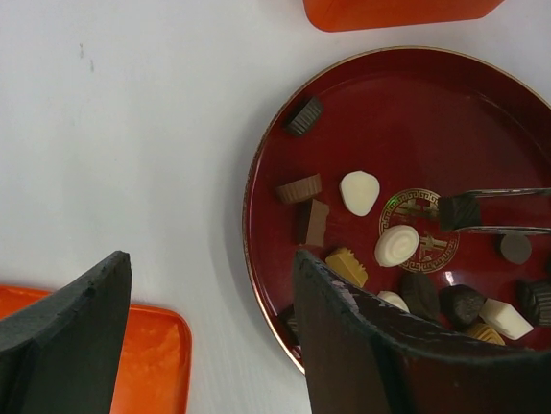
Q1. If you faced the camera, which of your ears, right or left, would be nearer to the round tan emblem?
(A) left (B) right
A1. (A)

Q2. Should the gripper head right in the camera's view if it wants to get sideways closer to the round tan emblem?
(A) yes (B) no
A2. (A)

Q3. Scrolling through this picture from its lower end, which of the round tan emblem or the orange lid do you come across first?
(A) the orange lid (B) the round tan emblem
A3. (A)

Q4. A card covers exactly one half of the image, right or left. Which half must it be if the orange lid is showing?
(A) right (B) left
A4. (A)

